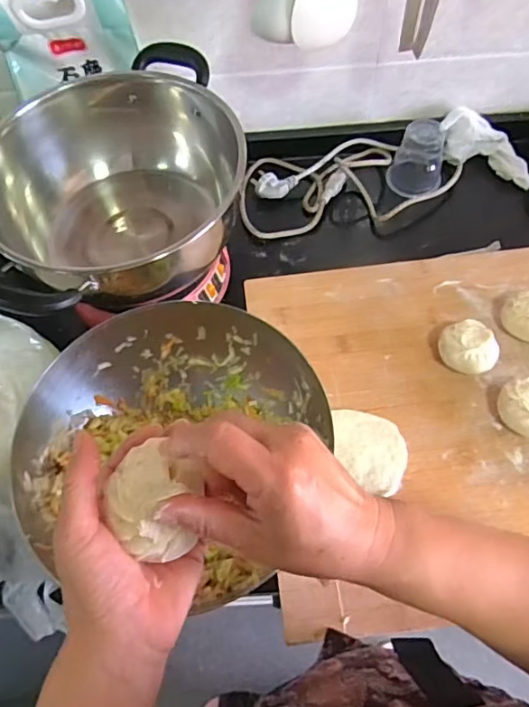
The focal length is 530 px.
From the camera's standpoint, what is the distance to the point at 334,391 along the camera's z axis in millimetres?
592

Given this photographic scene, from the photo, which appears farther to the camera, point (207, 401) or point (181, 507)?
point (207, 401)

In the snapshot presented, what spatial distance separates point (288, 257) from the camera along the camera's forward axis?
0.699 m

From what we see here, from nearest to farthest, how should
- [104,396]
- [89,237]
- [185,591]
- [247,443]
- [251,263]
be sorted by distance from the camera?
[247,443] → [185,591] → [104,396] → [89,237] → [251,263]

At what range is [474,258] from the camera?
661 millimetres

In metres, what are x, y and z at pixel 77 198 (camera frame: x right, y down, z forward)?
(-0.221, -0.182, 0.616)

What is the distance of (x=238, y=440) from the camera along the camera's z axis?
26.0cm

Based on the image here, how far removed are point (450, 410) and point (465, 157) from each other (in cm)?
38.4

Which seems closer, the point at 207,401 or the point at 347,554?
the point at 347,554

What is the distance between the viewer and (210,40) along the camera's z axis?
24.76 inches

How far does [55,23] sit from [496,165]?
59.0 cm

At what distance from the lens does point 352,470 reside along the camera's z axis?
0.536 m

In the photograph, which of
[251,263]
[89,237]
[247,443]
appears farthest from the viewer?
[251,263]

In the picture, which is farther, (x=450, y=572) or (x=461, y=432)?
(x=461, y=432)

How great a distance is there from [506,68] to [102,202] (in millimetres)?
542

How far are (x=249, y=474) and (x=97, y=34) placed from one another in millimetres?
584

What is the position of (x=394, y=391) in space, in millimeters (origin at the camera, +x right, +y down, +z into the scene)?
(142, 42, 586)

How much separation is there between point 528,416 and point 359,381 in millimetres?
169

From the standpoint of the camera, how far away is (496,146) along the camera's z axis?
0.738m

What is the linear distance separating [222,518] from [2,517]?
260 mm

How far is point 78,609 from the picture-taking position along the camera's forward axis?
26.5 cm

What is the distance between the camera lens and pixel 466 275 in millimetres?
653

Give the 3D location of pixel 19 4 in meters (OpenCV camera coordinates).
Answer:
(-0.265, -0.376, 0.560)
